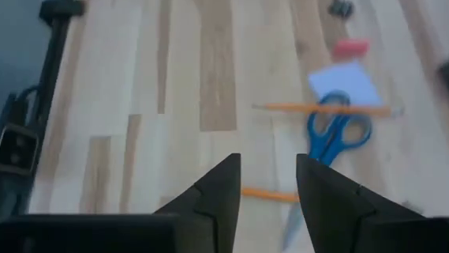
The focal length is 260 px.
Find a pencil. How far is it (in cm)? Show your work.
Location: (381, 111)
Endpoints: (252, 107), (402, 112)
Size in the image = sqrt((402 - 252)^2 + (112 - 107)^2) = 150 px
Real size: about 19.7 cm
Distance from the camera = focal length * real size / size in the image = 260 * 19.7 / 150 = 34.1 cm
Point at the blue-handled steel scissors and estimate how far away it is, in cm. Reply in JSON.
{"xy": [331, 143], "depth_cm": 30.2}
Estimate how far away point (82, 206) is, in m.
0.278
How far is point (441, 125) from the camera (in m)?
0.329
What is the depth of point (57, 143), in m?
0.301
